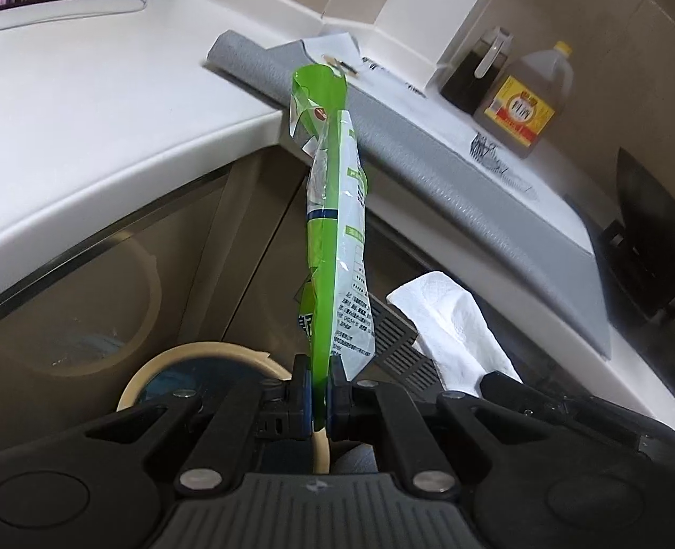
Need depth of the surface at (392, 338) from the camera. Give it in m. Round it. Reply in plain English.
From the lens, the surface at (392, 338) is about 0.47 m away.

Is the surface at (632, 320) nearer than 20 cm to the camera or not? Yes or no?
no

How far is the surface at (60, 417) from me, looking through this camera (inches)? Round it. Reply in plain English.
The z-distance from the camera to the surface at (60, 417) is 14 in.

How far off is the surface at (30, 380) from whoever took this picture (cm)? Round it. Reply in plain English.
Looking through the camera, the surface at (30, 380) is about 25 cm away.

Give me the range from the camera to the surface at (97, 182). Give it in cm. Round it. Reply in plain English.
Relative to the camera, the surface at (97, 182) sits at a depth of 19 cm.

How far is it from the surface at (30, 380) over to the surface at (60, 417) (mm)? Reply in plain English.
The distance of the surface at (30, 380) from the surface at (60, 417) is about 136 mm.

